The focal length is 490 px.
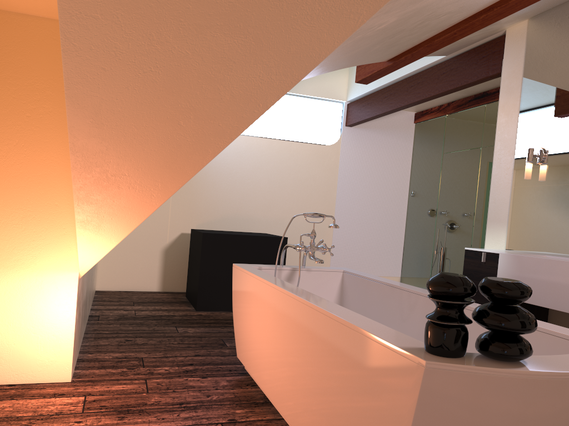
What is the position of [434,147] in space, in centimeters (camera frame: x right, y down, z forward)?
(190, -108, 623)

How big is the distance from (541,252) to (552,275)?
680 mm

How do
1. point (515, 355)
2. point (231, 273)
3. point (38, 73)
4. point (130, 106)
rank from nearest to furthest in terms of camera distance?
point (515, 355) < point (130, 106) < point (38, 73) < point (231, 273)

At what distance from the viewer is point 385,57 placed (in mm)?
3128

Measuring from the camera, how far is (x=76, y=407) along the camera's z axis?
2.36 m

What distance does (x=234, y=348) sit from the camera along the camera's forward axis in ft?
11.7

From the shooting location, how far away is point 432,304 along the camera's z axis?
2.31 meters

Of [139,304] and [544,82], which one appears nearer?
[544,82]

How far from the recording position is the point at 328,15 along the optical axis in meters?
1.30

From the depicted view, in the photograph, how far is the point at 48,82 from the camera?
2550 millimetres

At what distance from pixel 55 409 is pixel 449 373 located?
75.8 inches

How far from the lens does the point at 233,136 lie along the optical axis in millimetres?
1704

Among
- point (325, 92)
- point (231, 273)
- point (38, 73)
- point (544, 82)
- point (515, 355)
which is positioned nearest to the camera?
point (515, 355)

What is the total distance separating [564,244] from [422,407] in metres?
2.38

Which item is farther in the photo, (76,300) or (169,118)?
(76,300)

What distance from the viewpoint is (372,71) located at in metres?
3.53

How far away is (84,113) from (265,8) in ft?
2.19

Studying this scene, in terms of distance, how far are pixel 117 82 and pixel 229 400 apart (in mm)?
1764

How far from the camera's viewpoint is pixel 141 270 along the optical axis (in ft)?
18.6

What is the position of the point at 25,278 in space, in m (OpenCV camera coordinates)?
(-1.34, 0.24, 2.56)

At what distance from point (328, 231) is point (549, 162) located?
337cm

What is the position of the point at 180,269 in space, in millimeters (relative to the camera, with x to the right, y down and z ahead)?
(-1220, 432, 5798)

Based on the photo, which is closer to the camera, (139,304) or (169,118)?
(169,118)
